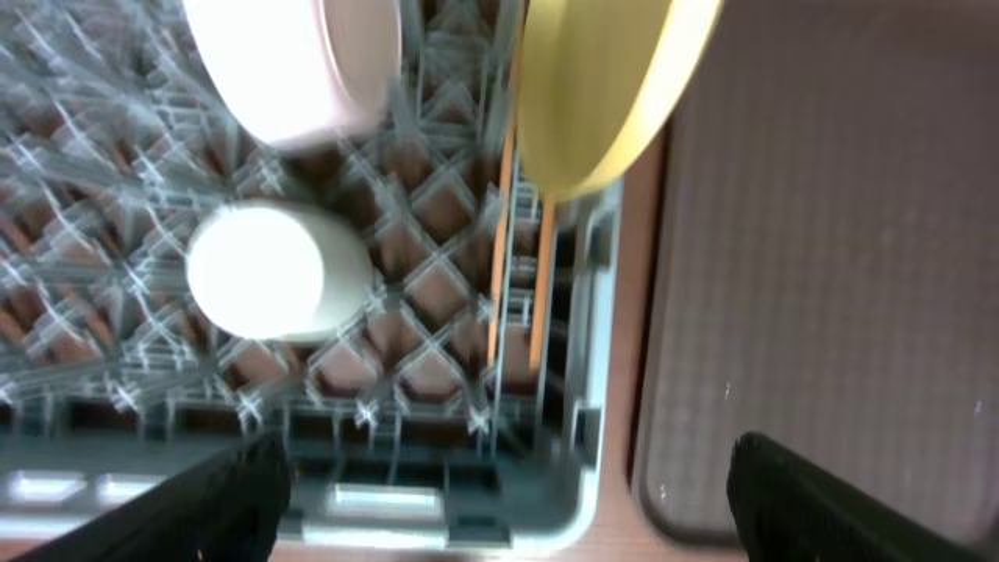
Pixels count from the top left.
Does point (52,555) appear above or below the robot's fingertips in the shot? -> below
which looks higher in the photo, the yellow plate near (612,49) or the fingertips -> the yellow plate near (612,49)
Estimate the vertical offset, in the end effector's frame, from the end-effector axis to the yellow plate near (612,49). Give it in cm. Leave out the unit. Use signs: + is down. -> -6.6
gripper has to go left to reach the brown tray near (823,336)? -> no
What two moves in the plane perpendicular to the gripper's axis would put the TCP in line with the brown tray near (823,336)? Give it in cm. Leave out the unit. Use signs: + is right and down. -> [22.9, 12.2]
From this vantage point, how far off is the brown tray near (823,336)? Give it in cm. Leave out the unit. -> 36.0
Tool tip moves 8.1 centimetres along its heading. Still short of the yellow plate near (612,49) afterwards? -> yes
